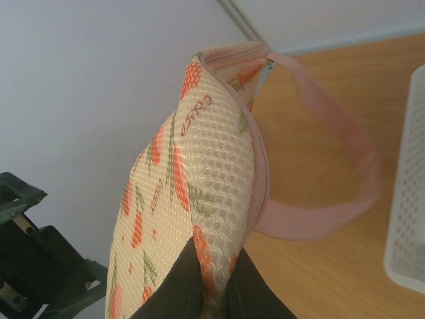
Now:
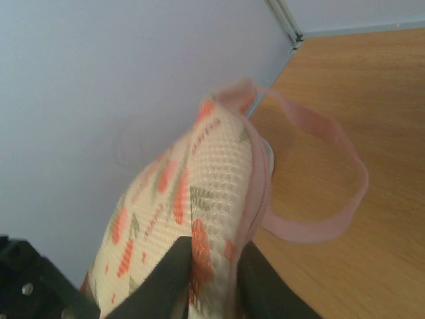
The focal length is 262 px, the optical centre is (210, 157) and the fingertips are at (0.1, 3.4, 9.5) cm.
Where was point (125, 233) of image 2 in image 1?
[133, 205]
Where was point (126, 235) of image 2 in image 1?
[134, 207]
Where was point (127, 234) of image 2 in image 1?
[135, 206]
